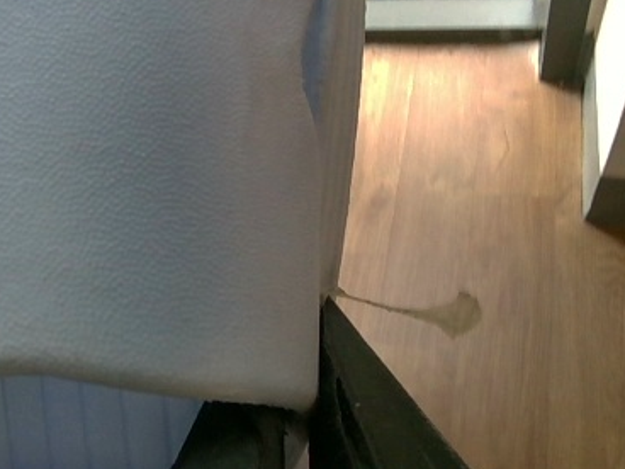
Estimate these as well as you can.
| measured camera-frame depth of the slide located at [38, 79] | 6.1 cm. |
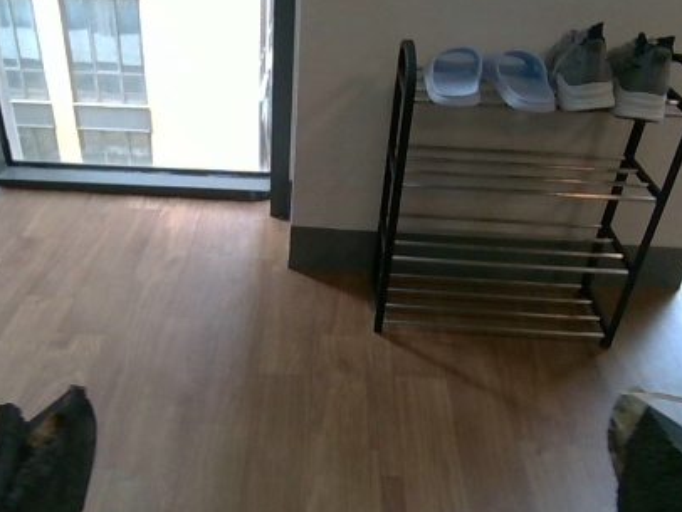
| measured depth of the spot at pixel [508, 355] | 124.3 cm. |
